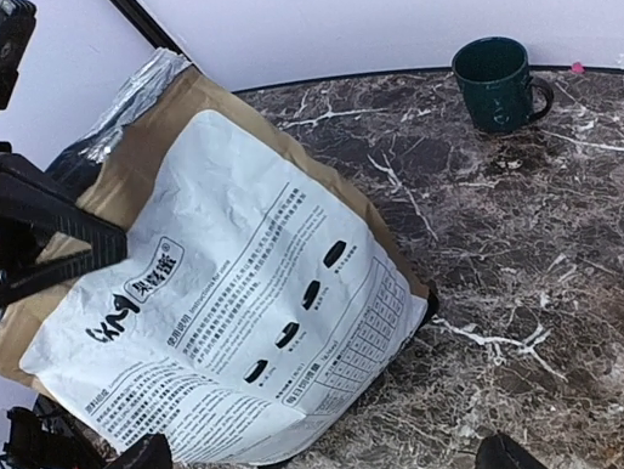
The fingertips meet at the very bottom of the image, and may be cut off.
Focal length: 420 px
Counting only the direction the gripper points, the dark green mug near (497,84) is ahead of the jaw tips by 0.36 m.
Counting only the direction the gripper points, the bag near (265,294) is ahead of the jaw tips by 0.13 m.
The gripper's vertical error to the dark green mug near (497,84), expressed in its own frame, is 0.08 m up.
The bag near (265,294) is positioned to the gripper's left.
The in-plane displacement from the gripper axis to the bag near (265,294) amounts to 0.03 m left and 0.03 m down.
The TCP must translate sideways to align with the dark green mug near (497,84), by 0.18 m right.
